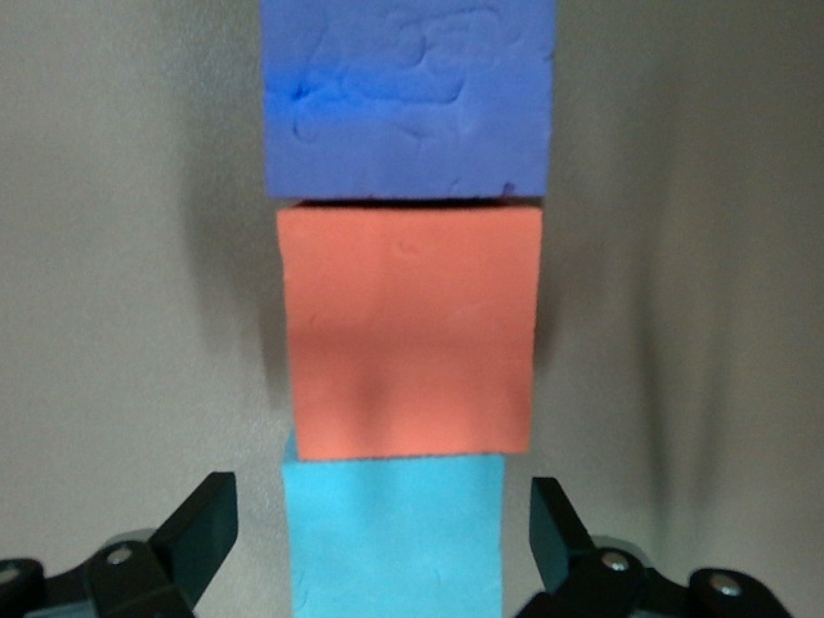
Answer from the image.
Question: Does the orange cube at <410, 328> fall outside a 14 centimetres radius around the gripper's fingertips?
a. No
b. Yes
Answer: a.

Question: Is the direct distance between the purple cube at <410, 97> and the gripper's fingertips at most 6.4 centimetres?
a. No
b. Yes
Answer: a.

Question: quick one: in the image, would the purple cube at <410, 97> go down or up to get to the light blue cube at <393, 533>?
a. down
b. up
Answer: a.

